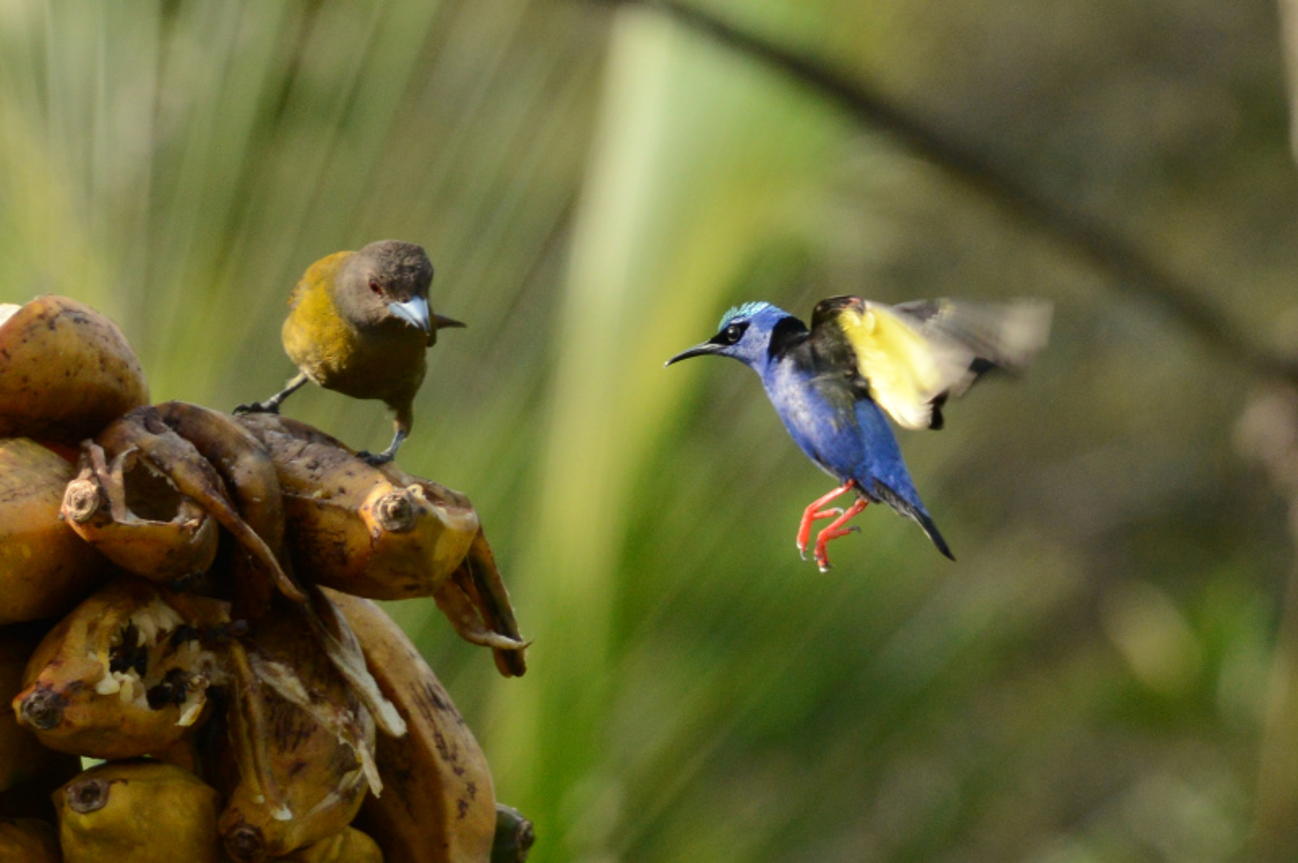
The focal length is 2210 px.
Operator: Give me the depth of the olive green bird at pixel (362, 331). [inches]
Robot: The depth is 28.0 in.
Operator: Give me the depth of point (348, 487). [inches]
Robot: The depth is 20.7 in.
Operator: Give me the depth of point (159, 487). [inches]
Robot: The depth is 20.2 in.
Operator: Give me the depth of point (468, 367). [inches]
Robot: The depth is 29.0 in.
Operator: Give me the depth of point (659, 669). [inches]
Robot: The depth is 28.3 in.
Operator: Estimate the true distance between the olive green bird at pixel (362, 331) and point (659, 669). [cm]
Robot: I get 14.5 cm.
